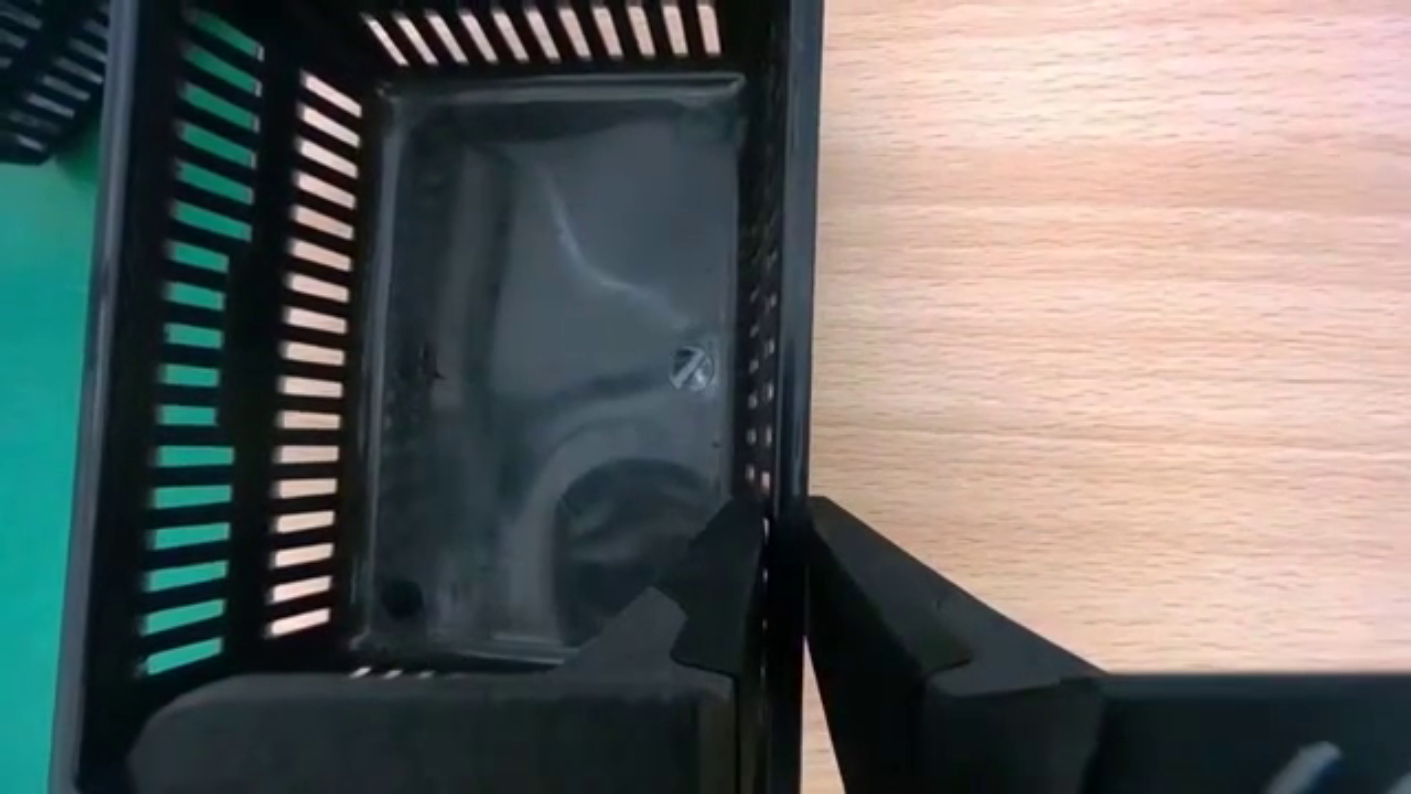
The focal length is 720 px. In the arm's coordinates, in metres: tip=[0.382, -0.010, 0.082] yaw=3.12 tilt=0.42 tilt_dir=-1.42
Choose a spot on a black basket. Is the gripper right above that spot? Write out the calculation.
Black basket: pixel (543, 353)
Where the gripper would land: (775, 504)
Error right in the picture ≈ -0.054 m
Error up in the picture ≈ 0.035 m
Picture right, in the arm's axes = (cos(yaw), sin(yaw)) = (cos(3.12), sin(3.12)) = (-1.000, 0.022)
Picture up, in the arm's axes = (-sin(yaw), cos(yaw)) = (-0.022, -1.000)
Move = error right × picture right + error up × picture up = -0.054 × (-1.000, 0.022) + 0.035 × (-0.022, -1.000) = (0.053, -0.036) m
Goal = tip + move = (0.382, -0.010) + (0.053, -0.036) = (0.435, -0.046) m
Distance to move = √(0.053² + (-0.036)²) = 0.064 m
Lined up (within 0.02 m)? 0.064 ≥ 0.02, so no
